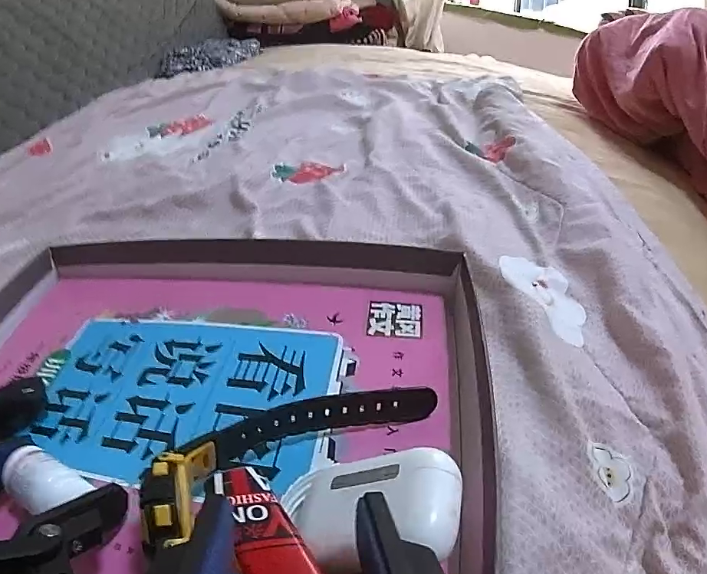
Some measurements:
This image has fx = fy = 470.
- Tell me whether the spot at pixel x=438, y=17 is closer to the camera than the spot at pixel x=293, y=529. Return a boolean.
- False
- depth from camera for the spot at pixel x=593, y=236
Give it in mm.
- Roughly 358 mm
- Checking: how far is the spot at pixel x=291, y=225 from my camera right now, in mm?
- Roughly 380 mm
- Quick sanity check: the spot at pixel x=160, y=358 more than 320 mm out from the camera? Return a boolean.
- False
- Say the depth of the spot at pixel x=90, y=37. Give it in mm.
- Roughly 923 mm
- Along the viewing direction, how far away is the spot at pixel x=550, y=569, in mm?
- Roughly 142 mm
